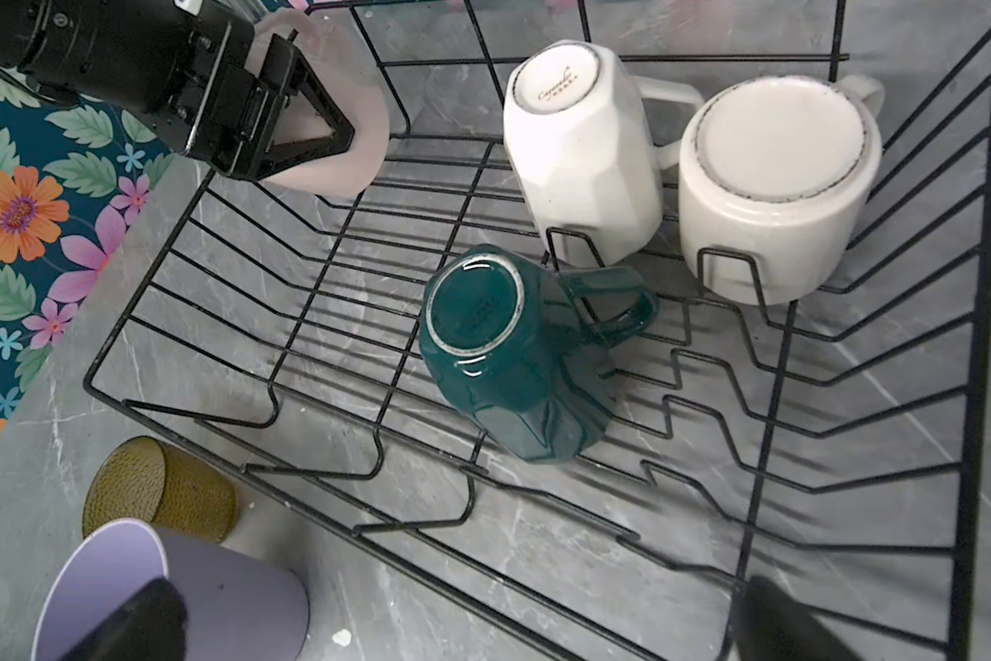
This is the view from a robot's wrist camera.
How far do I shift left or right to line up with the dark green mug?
right 0.028 m

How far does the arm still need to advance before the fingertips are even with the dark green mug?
around 0.136 m

